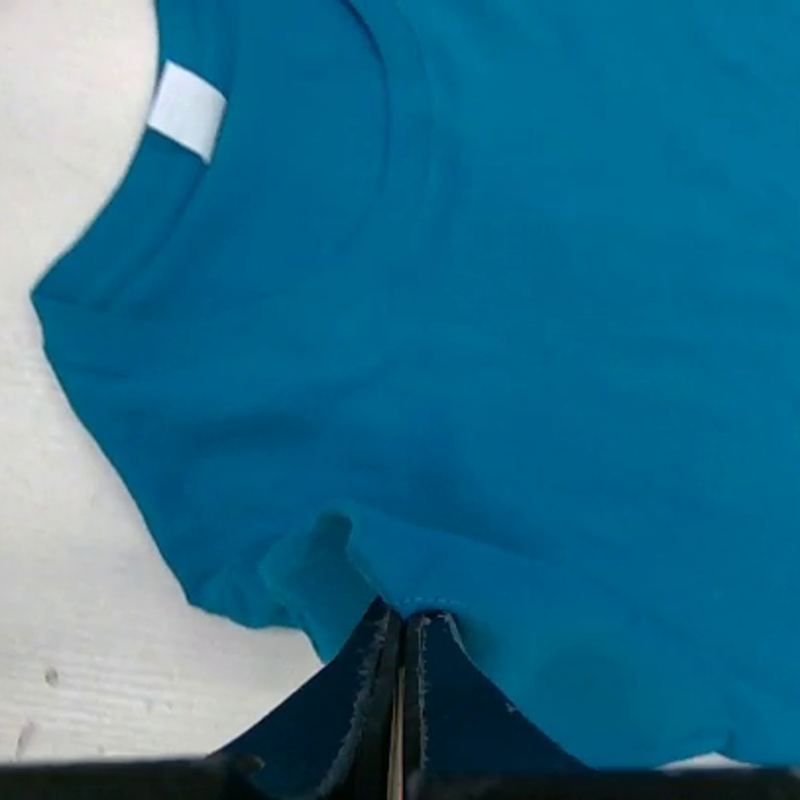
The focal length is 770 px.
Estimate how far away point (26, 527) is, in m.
0.259
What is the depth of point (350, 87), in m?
0.289
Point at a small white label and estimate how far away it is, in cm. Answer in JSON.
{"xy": [185, 109], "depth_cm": 27.1}
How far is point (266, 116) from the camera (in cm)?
28.1
